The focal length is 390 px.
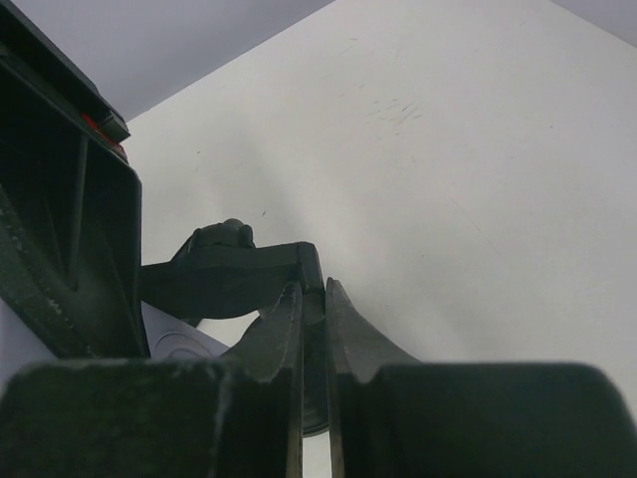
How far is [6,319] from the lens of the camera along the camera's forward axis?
8.4 cm

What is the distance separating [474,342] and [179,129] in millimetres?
470

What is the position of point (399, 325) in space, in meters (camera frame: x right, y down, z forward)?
(0.070, 0.071, 0.341)

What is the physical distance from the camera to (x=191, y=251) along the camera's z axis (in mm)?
148

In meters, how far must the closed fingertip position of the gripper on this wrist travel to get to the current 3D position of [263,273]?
0.021

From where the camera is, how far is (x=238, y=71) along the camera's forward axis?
579 millimetres

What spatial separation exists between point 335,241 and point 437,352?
0.474 ft

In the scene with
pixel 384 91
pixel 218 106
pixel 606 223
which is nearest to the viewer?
pixel 606 223

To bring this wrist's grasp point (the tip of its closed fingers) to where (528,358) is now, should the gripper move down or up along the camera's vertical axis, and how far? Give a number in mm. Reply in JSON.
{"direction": "down", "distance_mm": 72}

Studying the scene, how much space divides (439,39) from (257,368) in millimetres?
534

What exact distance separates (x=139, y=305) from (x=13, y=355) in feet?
0.122

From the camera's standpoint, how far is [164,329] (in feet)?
0.478

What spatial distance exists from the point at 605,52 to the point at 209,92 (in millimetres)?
498

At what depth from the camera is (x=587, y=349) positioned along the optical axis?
0.294m

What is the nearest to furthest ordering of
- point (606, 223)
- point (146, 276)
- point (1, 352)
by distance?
1. point (1, 352)
2. point (146, 276)
3. point (606, 223)

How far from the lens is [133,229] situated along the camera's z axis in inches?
5.05

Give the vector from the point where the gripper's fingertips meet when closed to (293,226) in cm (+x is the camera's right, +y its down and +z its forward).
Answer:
(-2.7, -3.7, 27.2)

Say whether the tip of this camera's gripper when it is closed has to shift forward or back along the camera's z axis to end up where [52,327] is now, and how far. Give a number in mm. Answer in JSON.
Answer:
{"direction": "back", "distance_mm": 60}

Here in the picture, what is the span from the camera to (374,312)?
1.158 feet

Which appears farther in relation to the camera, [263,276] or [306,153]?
[306,153]

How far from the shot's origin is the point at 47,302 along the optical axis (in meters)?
0.087

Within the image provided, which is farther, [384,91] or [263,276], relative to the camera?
[384,91]

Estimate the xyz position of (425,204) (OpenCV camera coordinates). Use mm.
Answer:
(106, -40, 389)

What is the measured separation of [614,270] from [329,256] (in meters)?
0.243

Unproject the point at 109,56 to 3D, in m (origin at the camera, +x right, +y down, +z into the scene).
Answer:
(-0.317, -0.284, 0.581)

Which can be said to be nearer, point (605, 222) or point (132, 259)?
point (132, 259)

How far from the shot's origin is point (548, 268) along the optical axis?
328mm
